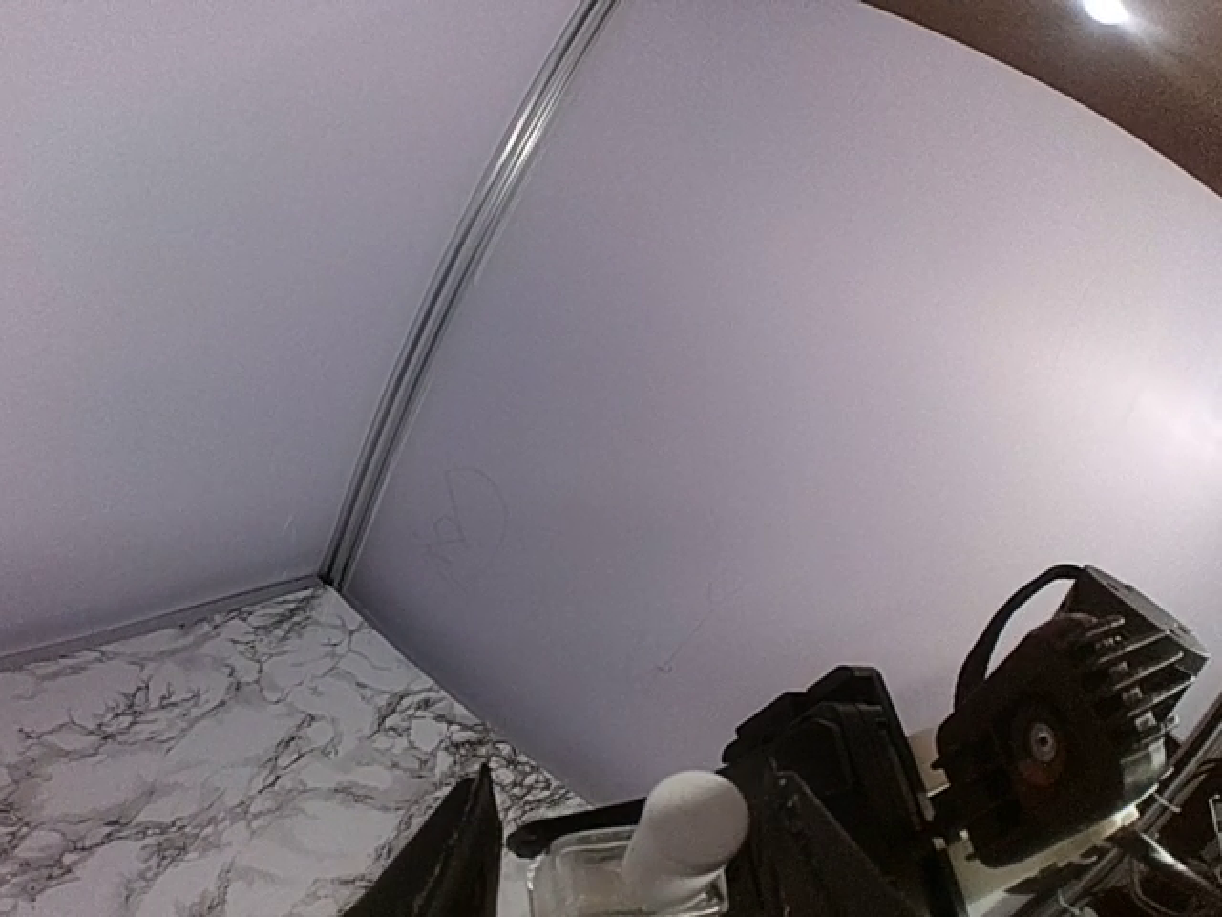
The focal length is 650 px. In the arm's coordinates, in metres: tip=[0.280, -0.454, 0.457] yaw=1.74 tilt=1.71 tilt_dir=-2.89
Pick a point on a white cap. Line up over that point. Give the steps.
White cap: at (690, 831)
Spot straight below the gripper: (629, 806)
Offset right in the picture ≈ 0.006 m
Offset up in the picture ≈ -0.008 m
Picture right, in the arm's axes = (cos(yaw), sin(yaw)) = (cos(1.74), sin(1.74)) = (-0.168, 0.986)
Picture up, in the arm's axes = (-sin(yaw), cos(yaw)) = (-0.986, -0.168)
Move = offset right * picture right + offset up * picture up = 0.006 * (-0.168, 0.986) + (-0.008) * (-0.986, -0.168) = (0.007, 0.007) m
New position = tip + move = (0.280, -0.454) + (0.007, 0.007) = (0.287, -0.447) m
Distance to move = sqrt(0.007^2 + 0.007^2) = 0.010 m
Lined up to begin with (within 0.02 m)? 0.010 < 0.02, so yes
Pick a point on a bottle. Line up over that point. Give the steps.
Bottle: at (659, 868)
Spot straight below the gripper: (629, 806)
Offset right in the picture ≈ 0.007 m
Offset up in the picture ≈ -0.007 m
Picture right, in the arm's axes = (cos(yaw), sin(yaw)) = (cos(1.74), sin(1.74)) = (-0.168, 0.986)
Picture up, in the arm's axes = (-sin(yaw), cos(yaw)) = (-0.986, -0.168)
Move = offset right * picture right + offset up * picture up = 0.007 * (-0.168, 0.986) + (-0.007) * (-0.986, -0.168) = (0.006, 0.008) m
New position = tip + move = (0.280, -0.454) + (0.006, 0.008) = (0.286, -0.446) m
Distance to move = sqrt(0.006^2 + 0.008^2) = 0.010 m
Lined up to begin with (within 0.02 m)? 0.010 < 0.02, so yes
